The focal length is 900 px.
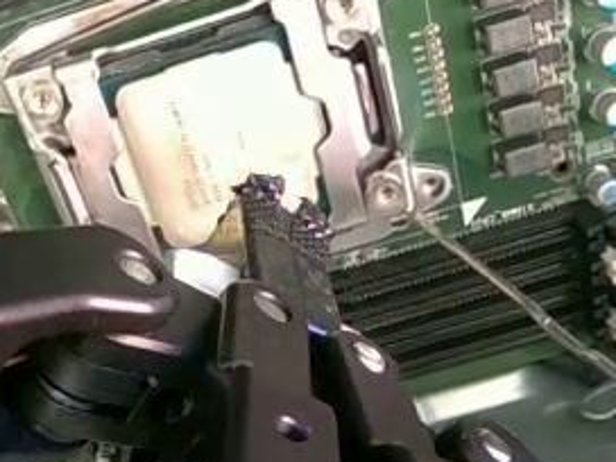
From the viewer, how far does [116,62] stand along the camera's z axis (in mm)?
197

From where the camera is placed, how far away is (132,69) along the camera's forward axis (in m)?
0.198

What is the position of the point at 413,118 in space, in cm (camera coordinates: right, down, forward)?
(2.4, -2.6, 22.0)

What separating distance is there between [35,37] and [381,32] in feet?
0.249

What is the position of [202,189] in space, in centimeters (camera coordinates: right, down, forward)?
(-2.5, -1.0, 21.0)

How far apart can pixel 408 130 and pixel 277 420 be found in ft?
0.457

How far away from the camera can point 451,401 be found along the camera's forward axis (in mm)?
256

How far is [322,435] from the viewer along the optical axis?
0.307 feet

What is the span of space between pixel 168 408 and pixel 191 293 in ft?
0.062

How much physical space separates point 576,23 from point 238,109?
0.260 ft

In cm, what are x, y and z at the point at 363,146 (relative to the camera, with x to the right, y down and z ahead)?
(1.2, -1.9, 21.4)

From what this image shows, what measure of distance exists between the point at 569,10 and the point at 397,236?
0.065 meters

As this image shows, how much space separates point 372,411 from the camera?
11.0 cm

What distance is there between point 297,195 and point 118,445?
11.5 cm

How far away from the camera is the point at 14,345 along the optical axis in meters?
0.093

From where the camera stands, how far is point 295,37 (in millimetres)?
200

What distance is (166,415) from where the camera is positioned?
4.35 inches

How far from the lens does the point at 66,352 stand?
0.102 metres
